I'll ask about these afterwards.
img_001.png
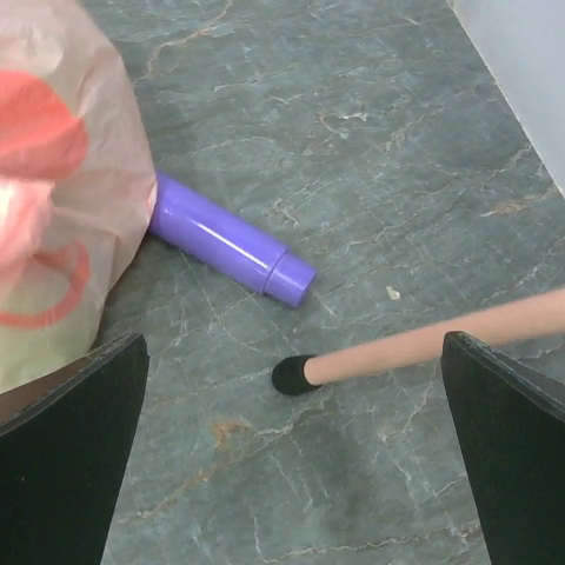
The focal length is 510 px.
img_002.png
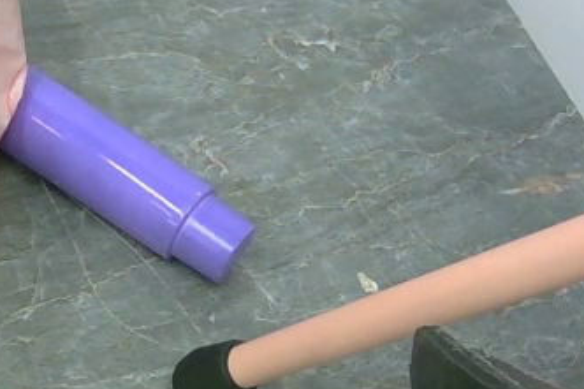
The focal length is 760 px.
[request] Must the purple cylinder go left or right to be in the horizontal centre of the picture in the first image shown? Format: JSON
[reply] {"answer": "right"}
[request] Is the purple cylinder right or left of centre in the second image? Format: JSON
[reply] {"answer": "left"}
